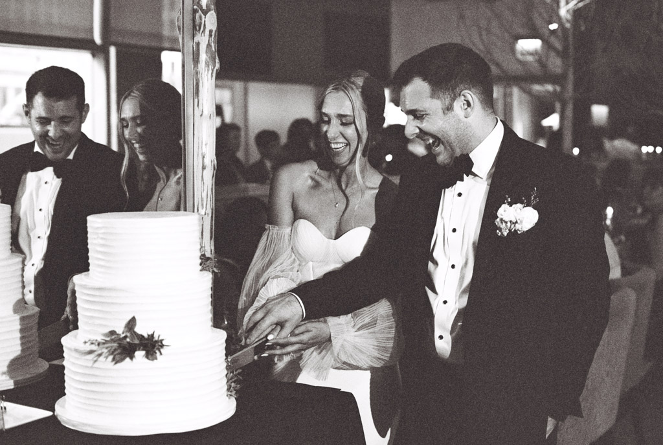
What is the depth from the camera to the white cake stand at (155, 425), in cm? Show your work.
Opposite edges: (54, 414), (229, 417)
Actual size across the line of sight ≈ 37.7 cm
Size in pixels = √((229 − 54)² + (417 − 414)²) = 175 px
Focal length ≈ 740 px
Depth = focal length × actual size / size in pixels = 740 × 37.7 / 175 = 159.4 cm
